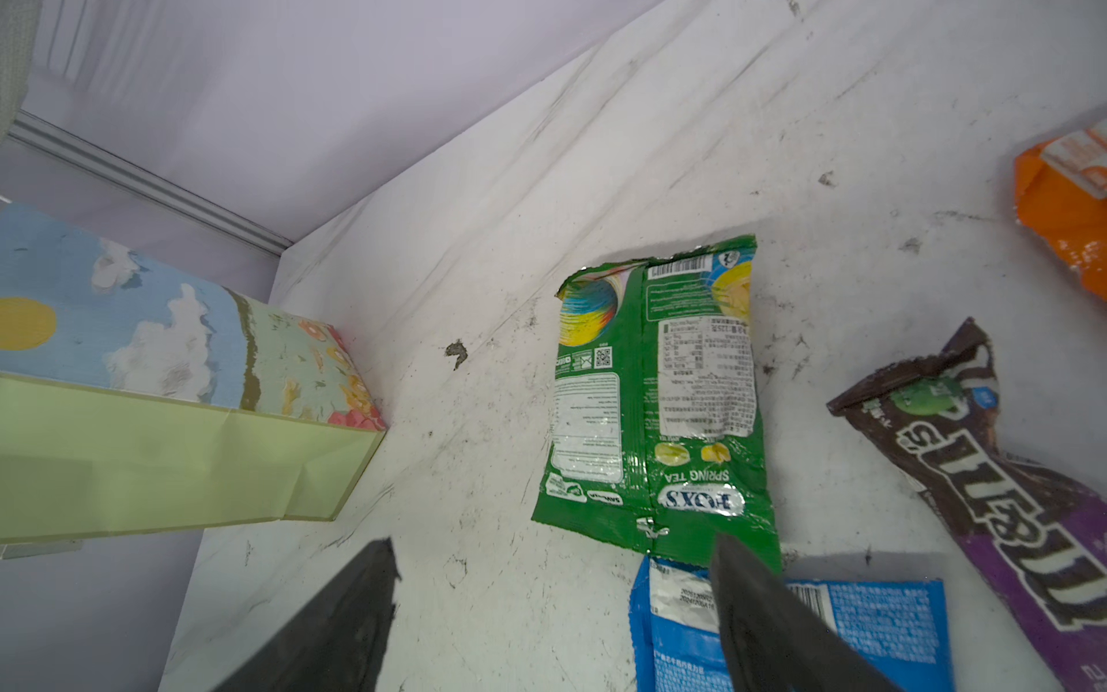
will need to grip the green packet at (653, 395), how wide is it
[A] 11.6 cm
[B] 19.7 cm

A

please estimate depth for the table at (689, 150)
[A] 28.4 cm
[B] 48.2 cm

A

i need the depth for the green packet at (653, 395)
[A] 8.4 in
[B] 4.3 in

A

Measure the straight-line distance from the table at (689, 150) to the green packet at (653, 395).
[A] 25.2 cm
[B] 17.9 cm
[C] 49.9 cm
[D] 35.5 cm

B

